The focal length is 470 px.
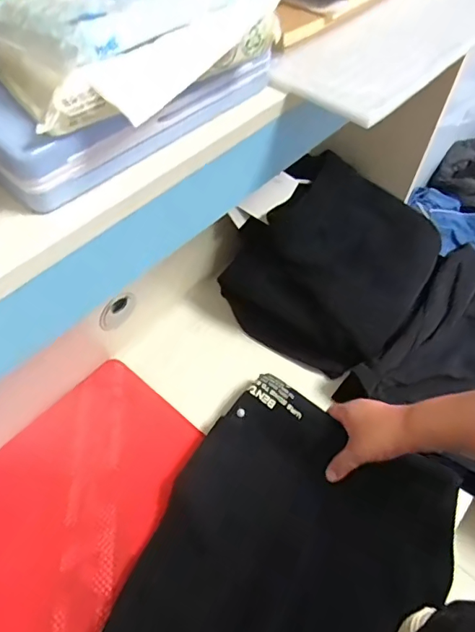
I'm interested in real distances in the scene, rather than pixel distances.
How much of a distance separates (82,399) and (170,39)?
0.57 m

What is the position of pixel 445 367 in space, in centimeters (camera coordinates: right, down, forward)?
(34.4, 8.6, 79.2)

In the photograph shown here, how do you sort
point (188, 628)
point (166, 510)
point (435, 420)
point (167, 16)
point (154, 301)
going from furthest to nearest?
point (154, 301)
point (166, 510)
point (188, 628)
point (435, 420)
point (167, 16)

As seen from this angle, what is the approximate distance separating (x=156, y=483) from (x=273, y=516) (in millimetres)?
165

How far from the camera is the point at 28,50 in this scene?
0.746 ft

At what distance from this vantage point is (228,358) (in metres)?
0.79

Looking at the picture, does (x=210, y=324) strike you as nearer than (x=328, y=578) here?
No

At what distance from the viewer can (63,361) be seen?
73.1cm

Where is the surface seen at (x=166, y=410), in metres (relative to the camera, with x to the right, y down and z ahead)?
(-0.106, 0.140, 0.702)

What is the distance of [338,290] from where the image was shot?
2.576ft

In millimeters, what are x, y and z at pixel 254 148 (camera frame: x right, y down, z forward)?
(13, -131, 366)

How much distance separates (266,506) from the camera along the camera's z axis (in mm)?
643

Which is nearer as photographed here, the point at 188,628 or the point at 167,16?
the point at 167,16

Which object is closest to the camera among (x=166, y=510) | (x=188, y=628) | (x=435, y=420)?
(x=435, y=420)

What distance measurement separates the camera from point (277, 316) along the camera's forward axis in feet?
2.52

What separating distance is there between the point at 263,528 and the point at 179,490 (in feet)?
0.40

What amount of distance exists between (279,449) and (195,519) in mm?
145

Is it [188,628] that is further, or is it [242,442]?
[242,442]

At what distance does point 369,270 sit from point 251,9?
57.1 cm

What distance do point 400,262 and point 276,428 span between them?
35.1 centimetres

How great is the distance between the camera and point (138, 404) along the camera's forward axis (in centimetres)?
70.0

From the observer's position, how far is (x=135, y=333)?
0.77 meters

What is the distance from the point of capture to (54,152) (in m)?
0.24
